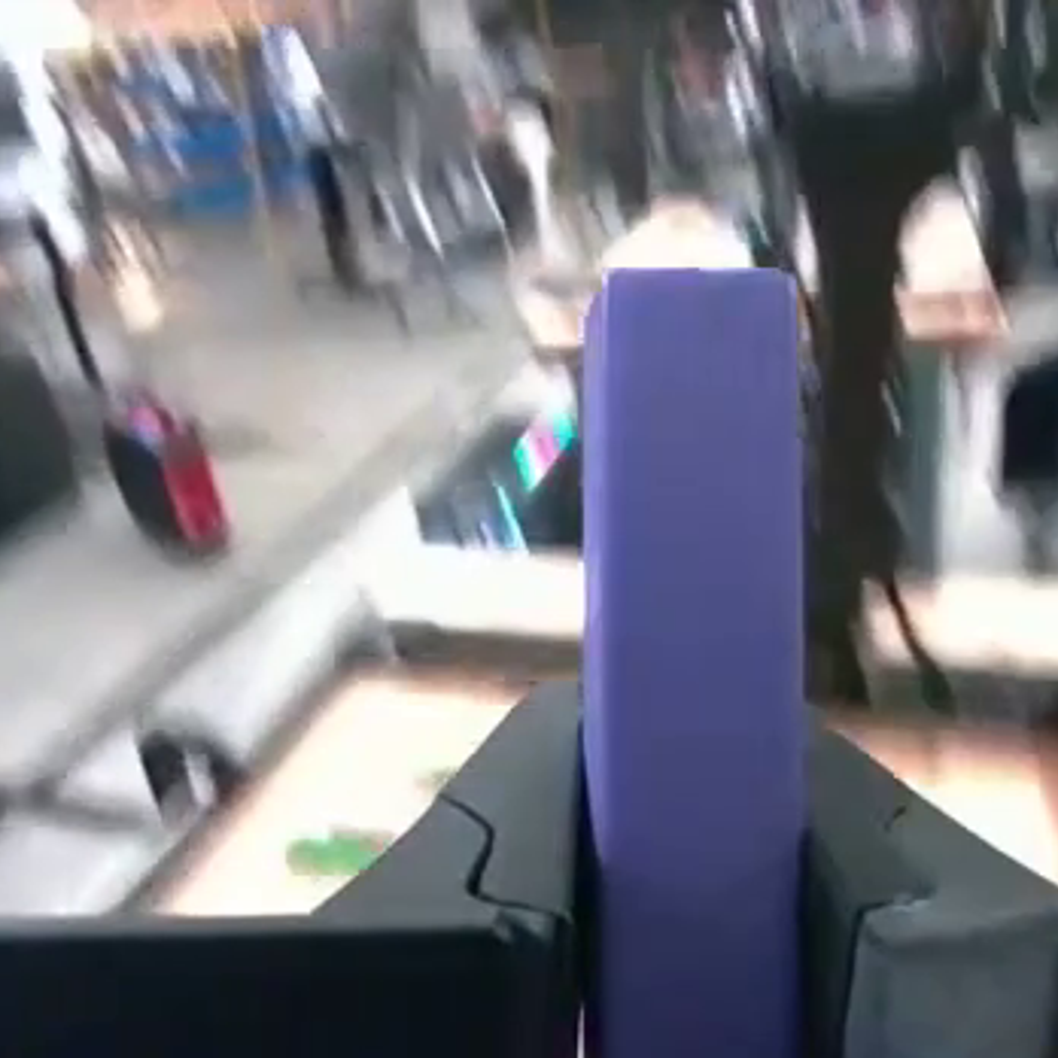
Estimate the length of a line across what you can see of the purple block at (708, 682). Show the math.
Real size ~ 1.6 cm
Endpoints: (579, 682), (801, 682)
Apparent size = 801 - 579 = 222 px
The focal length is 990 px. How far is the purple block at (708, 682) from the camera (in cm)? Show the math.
Depth = focal length * real size / apparent size = 990 * 1.6 / 222 = 7.1 cm
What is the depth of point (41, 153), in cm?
392.2
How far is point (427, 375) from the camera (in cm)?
453.8
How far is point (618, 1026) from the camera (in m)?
0.070
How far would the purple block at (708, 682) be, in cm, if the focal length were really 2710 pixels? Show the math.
Depth = focal length * real size / apparent size = 2710 * 1.6 / 222 = 19.5 cm
